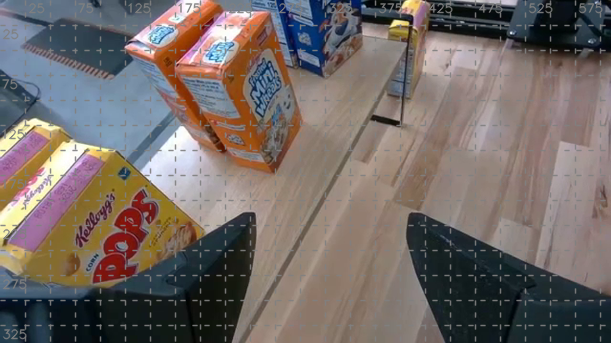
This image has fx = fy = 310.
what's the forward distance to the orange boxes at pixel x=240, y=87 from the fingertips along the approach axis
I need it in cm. Roughly 13.1 centimetres
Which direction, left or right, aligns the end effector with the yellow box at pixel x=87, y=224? Left
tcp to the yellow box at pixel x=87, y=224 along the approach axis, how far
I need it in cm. Roughly 6.0 centimetres
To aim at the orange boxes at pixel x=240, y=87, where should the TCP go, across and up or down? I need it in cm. 5.9 centimetres to the left / 3.9 centimetres up
